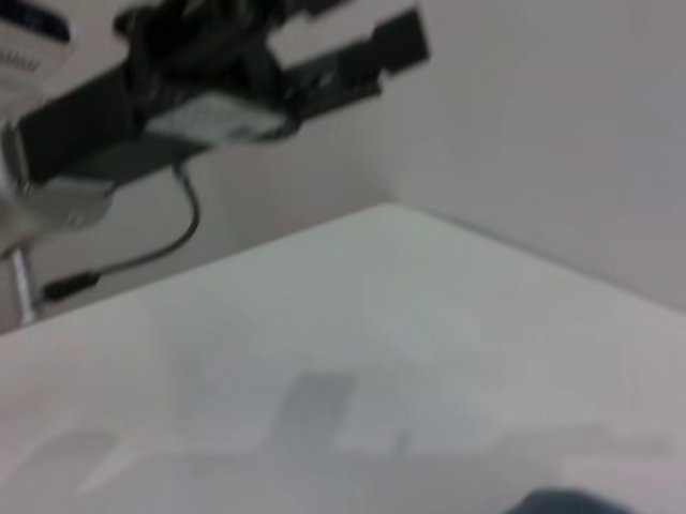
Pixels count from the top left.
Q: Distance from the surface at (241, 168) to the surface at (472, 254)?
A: About 0.393 meters
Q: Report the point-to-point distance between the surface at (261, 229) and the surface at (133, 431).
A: About 0.481 meters
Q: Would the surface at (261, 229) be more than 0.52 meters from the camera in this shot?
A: Yes
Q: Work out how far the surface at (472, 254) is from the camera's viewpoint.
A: About 0.601 meters
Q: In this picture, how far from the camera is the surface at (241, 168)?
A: About 0.873 meters
